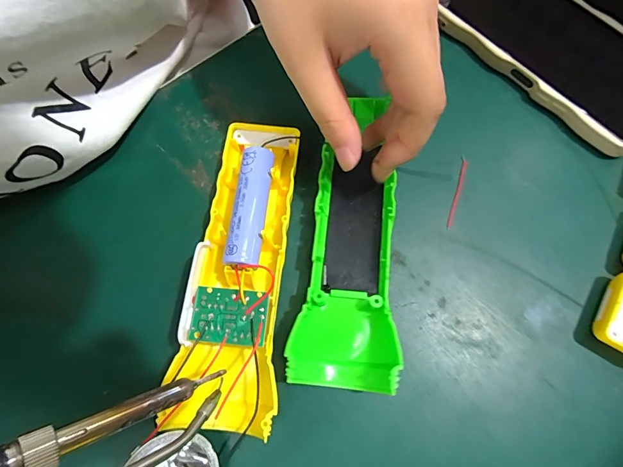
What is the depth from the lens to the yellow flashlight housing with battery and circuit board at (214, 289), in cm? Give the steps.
Edges: (248, 123), (214, 430)
Physical span across the line of sight: about 16.2 cm
Apparent span = sqrt((248 - 214)^2 + (430 - 123)^2) = 309 px
Focal length: about 370 px
Depth = focal length * physical span / apparent span = 370 * 16.2 / 309 = 19.4 cm
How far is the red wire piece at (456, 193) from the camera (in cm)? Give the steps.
Edges: (465, 159), (448, 228)
Physical span across the line of sight: about 4.3 cm
Apparent span = sqrt((465 - 448)^2 + (228 - 159)^2) = 71 px
Depth = focal length * physical span / apparent span = 370 * 4.3 / 71 = 22.4 cm
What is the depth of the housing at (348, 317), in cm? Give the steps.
Edges: (350, 97), (350, 389)
Physical span across the line of sight: about 15.8 cm
Apparent span = 389 - 97 = 292 px
Depth = focal length * physical span / apparent span = 370 * 15.8 / 292 = 20.0 cm
